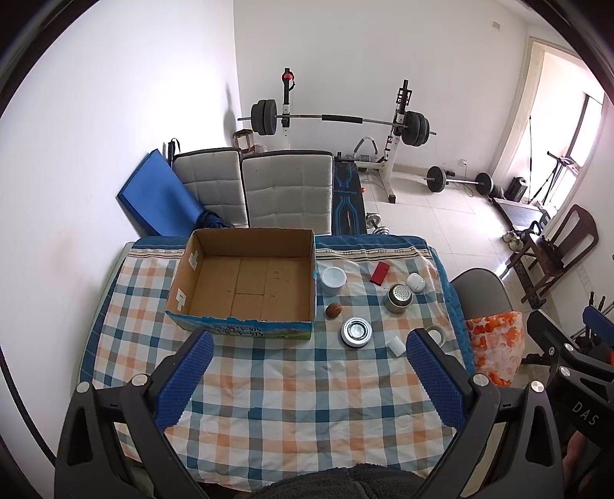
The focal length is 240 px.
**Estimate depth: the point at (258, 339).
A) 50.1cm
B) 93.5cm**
A) 50.1cm

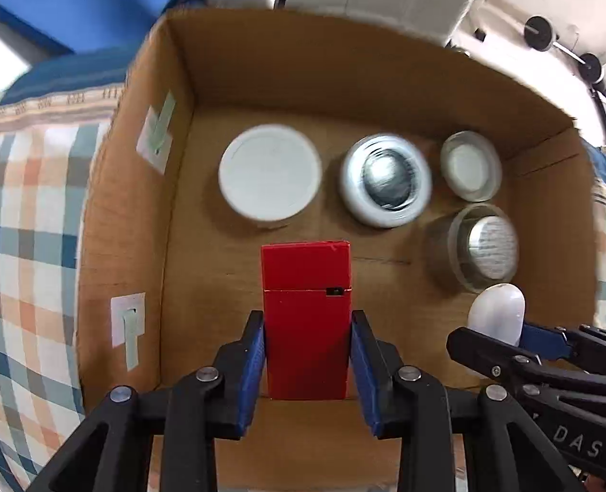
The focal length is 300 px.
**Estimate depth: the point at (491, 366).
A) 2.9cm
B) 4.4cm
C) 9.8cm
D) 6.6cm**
C) 9.8cm

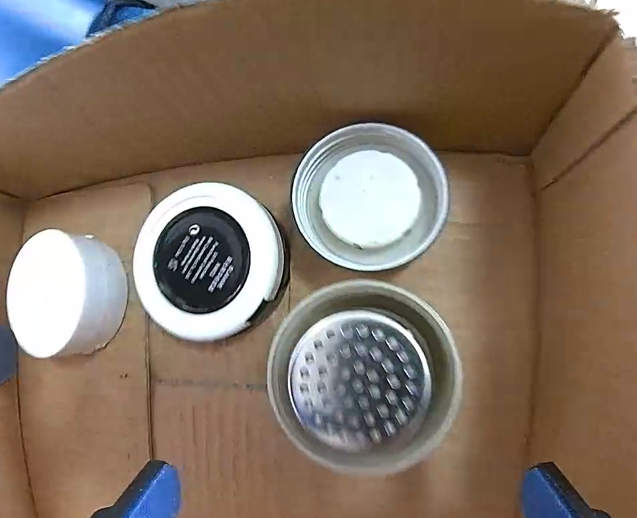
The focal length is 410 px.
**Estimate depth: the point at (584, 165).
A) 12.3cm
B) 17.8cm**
A) 12.3cm

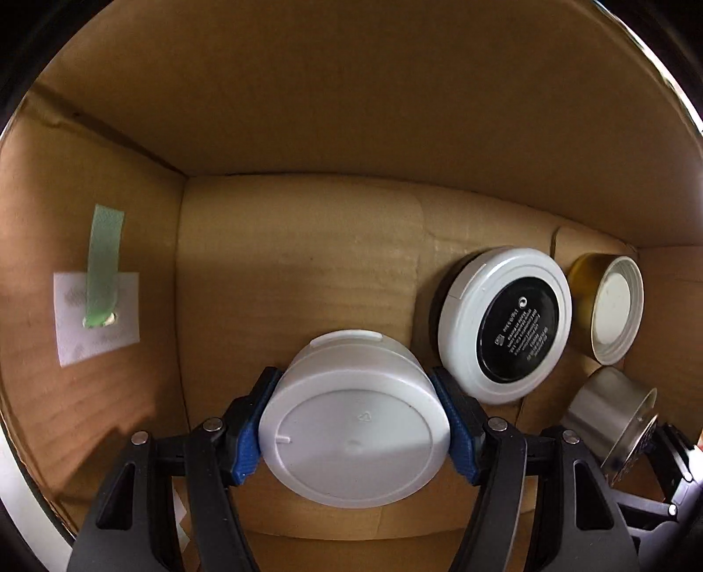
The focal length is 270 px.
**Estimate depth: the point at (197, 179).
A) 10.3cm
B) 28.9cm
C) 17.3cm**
A) 10.3cm

